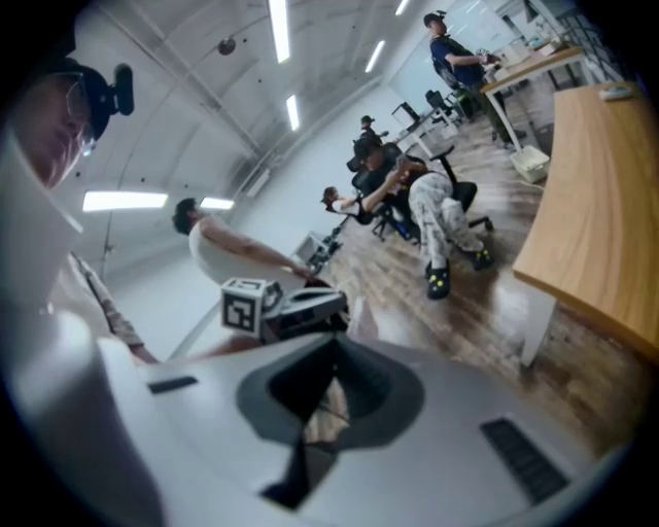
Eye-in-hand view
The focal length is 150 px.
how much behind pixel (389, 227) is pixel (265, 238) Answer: 2.41 m
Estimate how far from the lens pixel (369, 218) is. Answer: 2.22 m
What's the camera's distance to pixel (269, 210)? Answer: 4.45 m
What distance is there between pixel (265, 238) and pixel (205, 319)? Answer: 2.98 m
